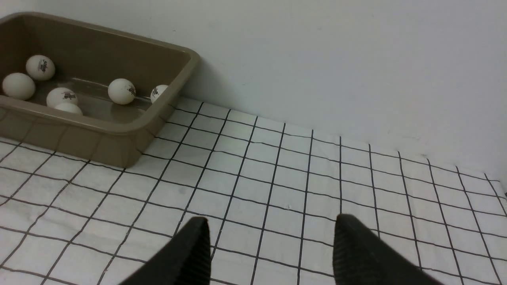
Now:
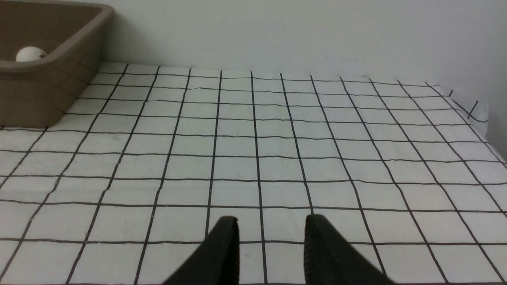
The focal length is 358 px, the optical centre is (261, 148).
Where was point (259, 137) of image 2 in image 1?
[307, 215]
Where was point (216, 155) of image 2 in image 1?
[265, 228]
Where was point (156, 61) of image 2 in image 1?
[228, 103]
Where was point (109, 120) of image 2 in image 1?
[178, 168]
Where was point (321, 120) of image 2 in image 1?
[370, 205]
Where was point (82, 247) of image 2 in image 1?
out of view
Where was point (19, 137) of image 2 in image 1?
[102, 175]
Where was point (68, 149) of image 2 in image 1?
[140, 197]
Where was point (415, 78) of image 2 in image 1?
[475, 168]
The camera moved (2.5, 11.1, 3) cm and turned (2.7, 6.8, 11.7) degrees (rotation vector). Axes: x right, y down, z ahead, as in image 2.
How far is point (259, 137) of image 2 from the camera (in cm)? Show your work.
In image 1: (307, 215)
Lens distortion: small
Corrected for the turn = (307, 215) rotated by (-2.7, -6.8, -11.7) degrees = (279, 225)
Disparity in y = 225 - 137 = 88 px
Pixels from centre = 225 - 148 = 77 px
Depth = (focal length * move down - pixels from centre * move ahead) / disparity = (358 * 11.1 - 77 * 3) / 88 = (3973.8 - 231) / 88 = 3742.8 / 88 = 42.5 cm
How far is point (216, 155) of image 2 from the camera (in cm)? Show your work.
In image 1: (265, 228)
Lens distortion: small
Corrected for the turn = (265, 228) rotated by (-2.7, -6.8, -11.7) degrees = (241, 248)
Disparity in y = 248 - 155 = 93 px
Pixels from centre = 248 - 148 = 100 px
Depth = (focal length * move down - pixels from centre * move ahead) / disparity = (358 * 11.1 - 100 * 3) / 93 = (3973.8 - 300) / 93 = 3673.8 / 93 = 39.5 cm
